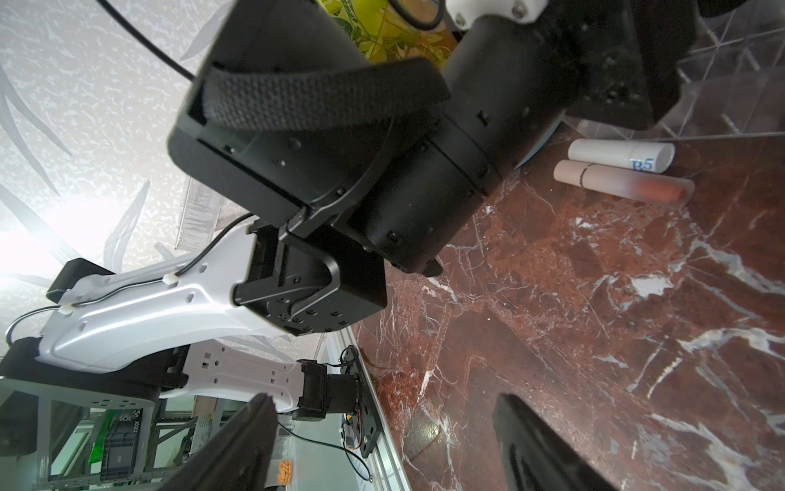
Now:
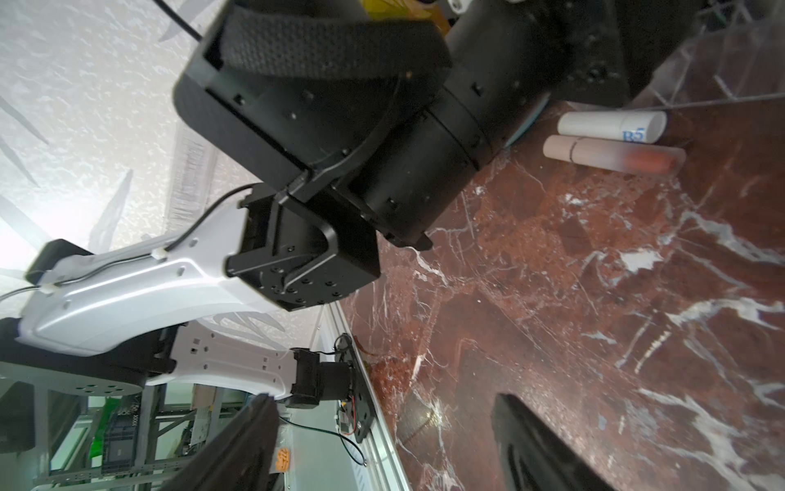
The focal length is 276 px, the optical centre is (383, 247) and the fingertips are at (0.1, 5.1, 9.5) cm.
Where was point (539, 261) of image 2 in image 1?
[550, 282]
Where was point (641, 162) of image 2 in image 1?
[651, 191]
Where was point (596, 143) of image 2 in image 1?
[606, 169]
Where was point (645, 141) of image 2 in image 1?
[654, 171]
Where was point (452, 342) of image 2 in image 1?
[462, 359]
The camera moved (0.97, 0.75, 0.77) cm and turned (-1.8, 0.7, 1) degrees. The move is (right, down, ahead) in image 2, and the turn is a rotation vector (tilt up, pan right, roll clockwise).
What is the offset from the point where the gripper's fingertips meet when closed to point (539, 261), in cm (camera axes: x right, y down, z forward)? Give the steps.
Match in image 1: (550, 282)
Lens distortion: small
Without the rotation = (550, 282) rotated by (1.8, -0.7, -1) degrees = (545, 270)
Disparity in y = 270 - 261 = 9 px, too small to triangulate
Depth ≈ 25.0 cm
Right of the camera = (x - centre x) × depth / focal length = (539 - 383) × 25.0 / 276 = 14.1 cm
Down from the camera = (y - centre y) × depth / focal length = (261 - 247) × 25.0 / 276 = 1.3 cm
Offset = (right, down, depth) - fingertips = (14.1, 1.3, 25.0) - (0.1, 5.1, 9.5) = (14.0, -3.8, 15.5) cm
Between the fingers? no
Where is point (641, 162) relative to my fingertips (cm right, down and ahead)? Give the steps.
Match in image 1: (651, 191)
Lens distortion: small, but non-square pixels can throw off triangulation
Depth ≈ 18.4 cm
Right of the camera ≈ 17.3 cm
Down from the camera ≈ -5.3 cm
Offset = (right, down, depth) - fingertips = (17.3, -5.3, 18.4) - (0.1, 5.1, 9.5) = (17.2, -10.4, 8.9) cm
Between the fingers? no
